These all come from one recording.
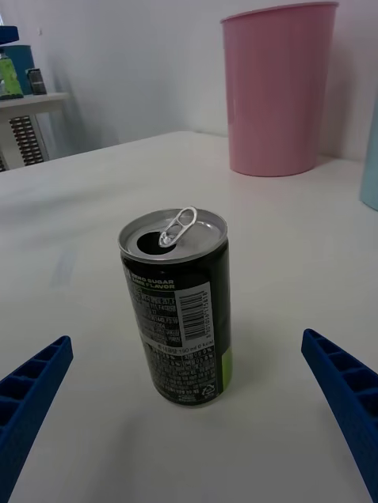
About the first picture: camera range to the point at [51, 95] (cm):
133.5
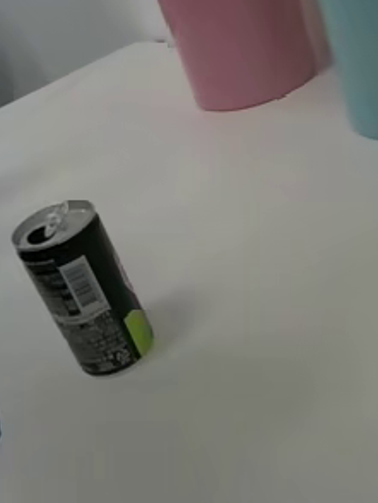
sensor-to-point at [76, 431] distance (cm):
40.3
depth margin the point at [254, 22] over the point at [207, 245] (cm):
17.2
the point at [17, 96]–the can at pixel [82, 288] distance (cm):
161.9
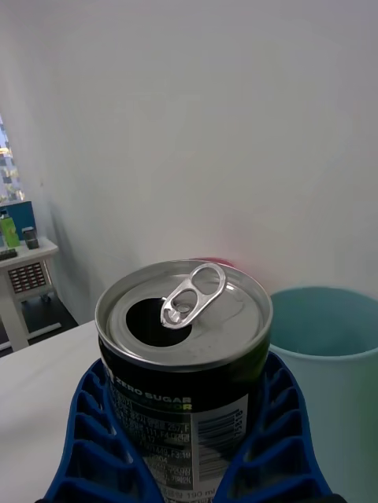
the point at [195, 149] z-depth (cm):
62.2
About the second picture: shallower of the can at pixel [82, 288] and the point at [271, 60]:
can at pixel [82, 288]
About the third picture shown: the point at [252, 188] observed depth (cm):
52.2
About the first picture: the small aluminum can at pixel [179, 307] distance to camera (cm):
13.8
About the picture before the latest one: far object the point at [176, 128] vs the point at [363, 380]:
point at [176, 128]
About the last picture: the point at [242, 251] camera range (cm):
58.7
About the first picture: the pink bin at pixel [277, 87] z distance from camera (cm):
44.0
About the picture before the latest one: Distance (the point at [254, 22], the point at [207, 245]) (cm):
29.9
